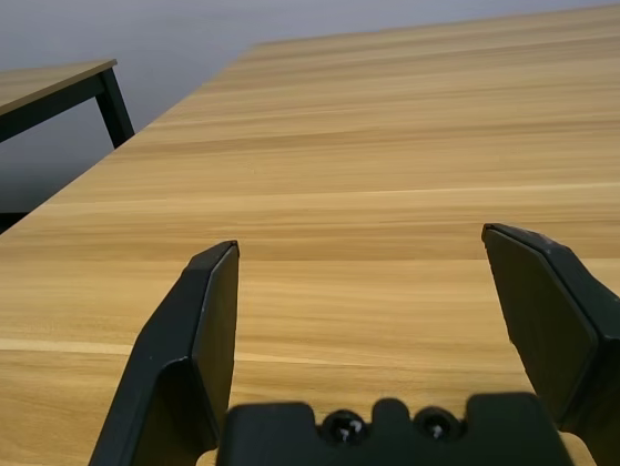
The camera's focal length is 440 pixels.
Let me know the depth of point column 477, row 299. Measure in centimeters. 19.3 cm
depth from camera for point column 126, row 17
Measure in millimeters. 1091 mm
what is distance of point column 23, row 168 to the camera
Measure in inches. 58.6 in
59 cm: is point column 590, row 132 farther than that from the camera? No
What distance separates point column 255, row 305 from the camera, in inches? 8.2 in
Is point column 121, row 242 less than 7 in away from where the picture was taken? No
